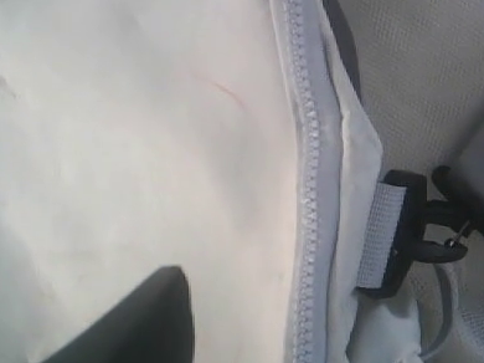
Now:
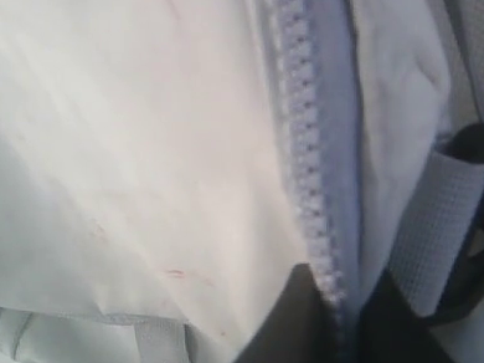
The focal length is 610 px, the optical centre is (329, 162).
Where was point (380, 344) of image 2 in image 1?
on the gripper
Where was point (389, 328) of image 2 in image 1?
on the gripper
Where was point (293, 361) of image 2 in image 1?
on the gripper
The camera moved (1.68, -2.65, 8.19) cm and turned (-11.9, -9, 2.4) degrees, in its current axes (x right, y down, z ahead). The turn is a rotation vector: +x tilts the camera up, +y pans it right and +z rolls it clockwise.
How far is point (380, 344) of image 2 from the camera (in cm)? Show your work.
Match in image 1: it moves with the camera, so can't triangulate
Depth ≈ 8.8 cm
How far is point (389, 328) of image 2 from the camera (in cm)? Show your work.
Match in image 1: it moves with the camera, so can't triangulate
Depth ≈ 9.1 cm
